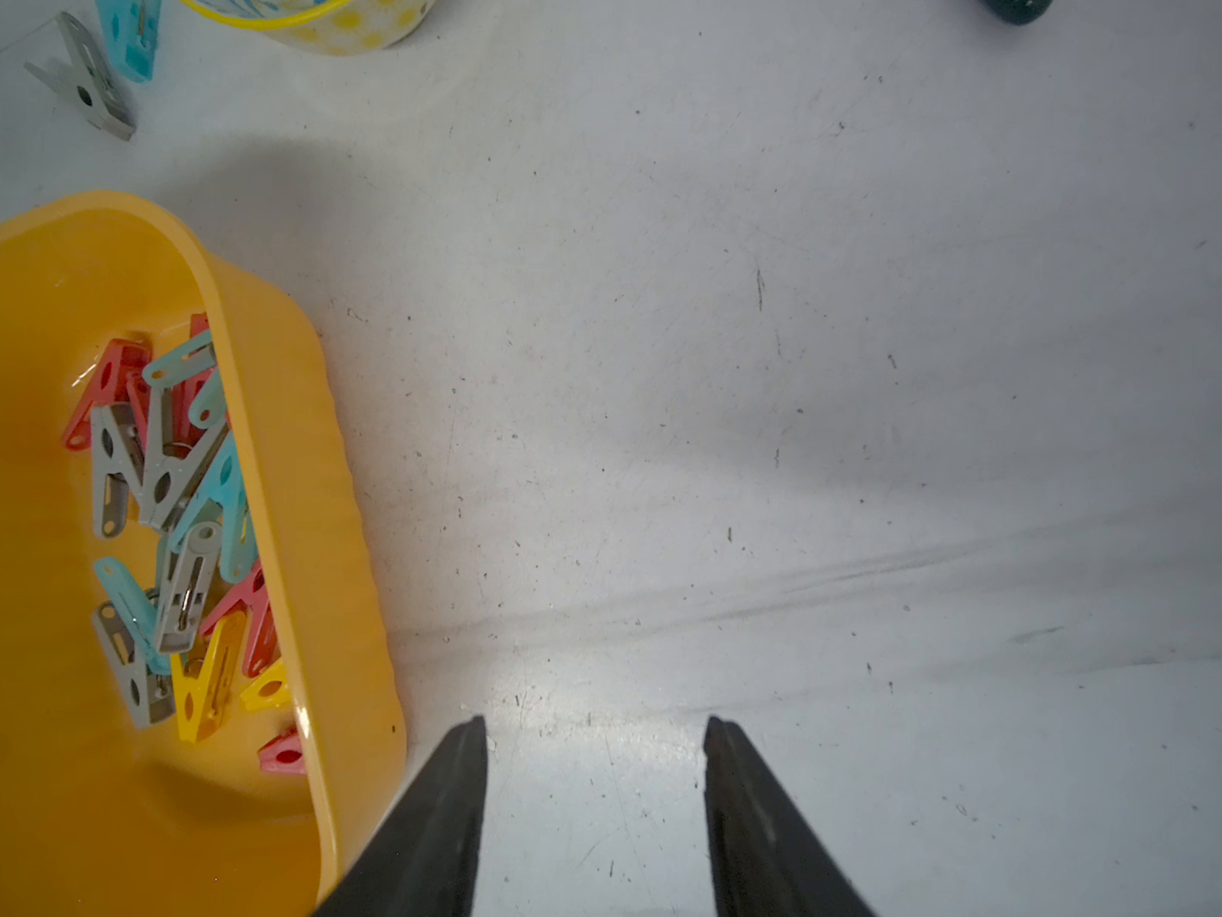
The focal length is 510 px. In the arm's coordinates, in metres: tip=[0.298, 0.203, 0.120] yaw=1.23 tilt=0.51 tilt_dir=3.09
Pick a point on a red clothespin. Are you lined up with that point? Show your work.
Red clothespin: at (127, 354)
Where the gripper would land: (645, 605)
Gap right in the picture ≈ -0.229 m
Gap up in the picture ≈ 0.096 m
Picture right, in the arm's axes = (cos(yaw), sin(yaw)) = (cos(1.23), sin(1.23)) = (0.334, 0.942)
Picture up, in the arm's axes = (-sin(yaw), cos(yaw)) = (-0.942, 0.334)
Move = gap right * picture right + gap up * picture up = -0.229 * (0.334, 0.942) + 0.096 * (-0.942, 0.334) = (-0.167, -0.184) m
Target = tip + move = (0.298, 0.203) + (-0.167, -0.184) = (0.131, 0.019) m
Length of the move = sqrt((-0.167)^2 + (-0.184)^2) = 0.248 m
Lined up (within 0.02 m)? 0.248 >= 0.02, so no
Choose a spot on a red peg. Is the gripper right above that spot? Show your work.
Red peg: at (280, 756)
Where the gripper would land: (645, 605)
Gap right in the picture ≈ -0.153 m
Gap up in the picture ≈ -0.064 m
Picture right, in the arm's axes = (cos(yaw), sin(yaw)) = (cos(1.23), sin(1.23)) = (0.334, 0.942)
Picture up, in the arm's axes = (-sin(yaw), cos(yaw)) = (-0.942, 0.334)
Move = gap right * picture right + gap up * picture up = -0.153 * (0.334, 0.942) + (-0.064) * (-0.942, 0.334) = (0.009, -0.166) m
Target = tip + move = (0.298, 0.203) + (0.009, -0.166) = (0.307, 0.037) m
Length of the move = sqrt(0.009^2 + (-0.166)^2) = 0.166 m
Lined up (within 0.02 m)? 0.166 >= 0.02, so no
